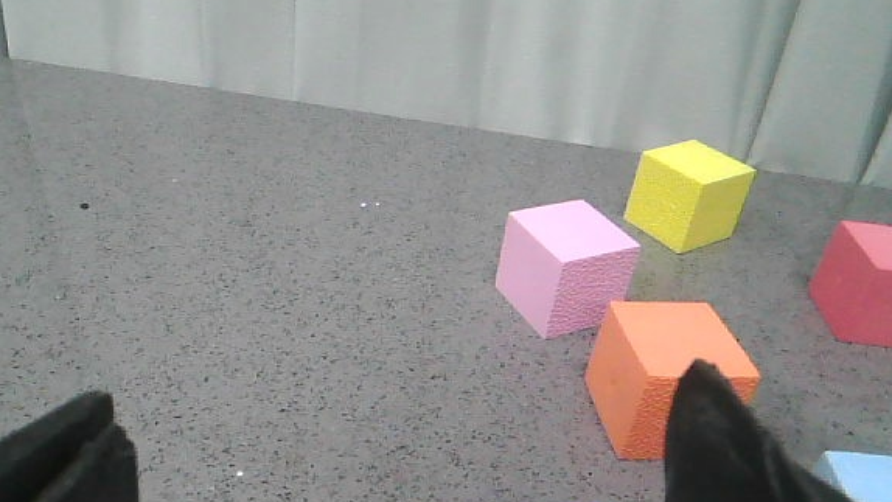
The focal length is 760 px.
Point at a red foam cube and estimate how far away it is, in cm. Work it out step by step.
Pixel: (864, 283)
Endpoints: (864, 223), (864, 342)
Size in pixels = 342 − 223 = 119 px
True size ≈ 8.1 cm
Distance = focal length × true size / size in pixels = 760 × 8.1 / 119 = 51.7 cm
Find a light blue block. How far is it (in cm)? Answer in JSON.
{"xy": [878, 482], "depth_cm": 33.0}
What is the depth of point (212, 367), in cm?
43.2
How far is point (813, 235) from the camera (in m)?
0.633
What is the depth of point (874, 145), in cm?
71.0
